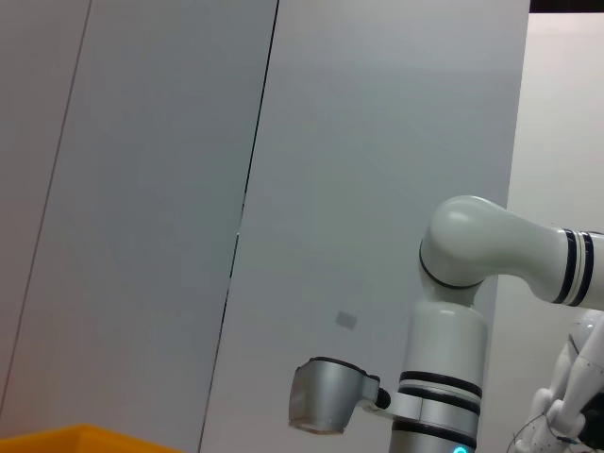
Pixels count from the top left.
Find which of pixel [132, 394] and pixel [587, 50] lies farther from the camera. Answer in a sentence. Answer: The farther one is pixel [587, 50].
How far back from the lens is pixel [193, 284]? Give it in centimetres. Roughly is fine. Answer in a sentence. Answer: The camera is 81 cm from pixel [193, 284].
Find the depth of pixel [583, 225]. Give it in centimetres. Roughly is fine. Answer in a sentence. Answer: It's roughly 249 cm from the lens.
